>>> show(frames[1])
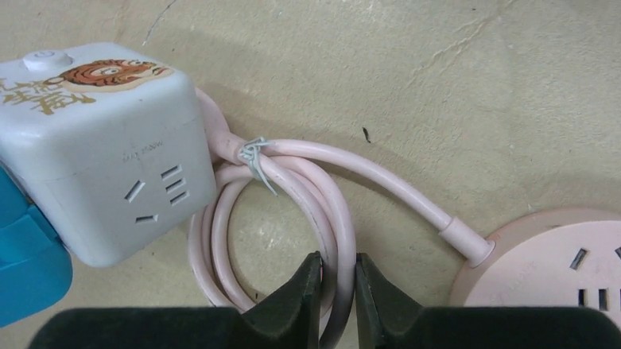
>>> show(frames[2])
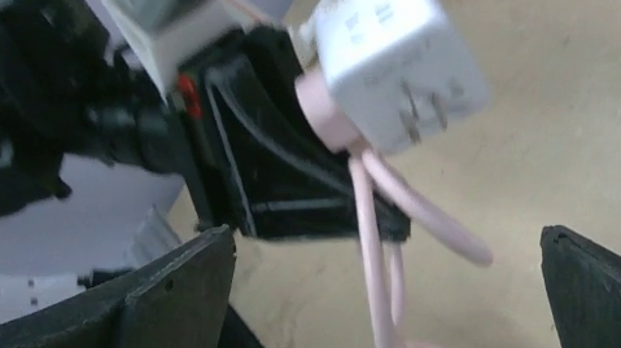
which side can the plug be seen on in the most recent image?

Right.

